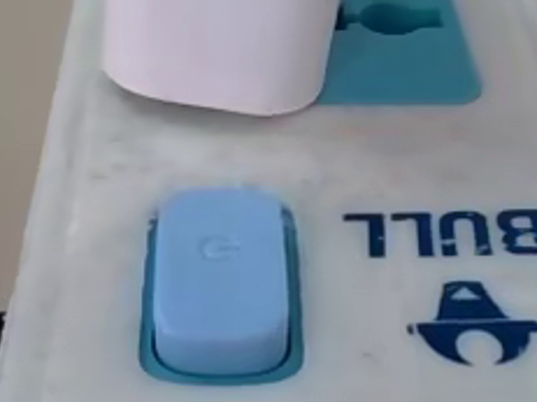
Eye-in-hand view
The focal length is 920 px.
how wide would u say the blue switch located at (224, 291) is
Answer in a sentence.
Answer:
Measured across, the blue switch located at (224, 291) comes to 0.011 metres.
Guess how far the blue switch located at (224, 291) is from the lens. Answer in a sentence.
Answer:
Measured from the camera, the blue switch located at (224, 291) is 0.074 metres away.
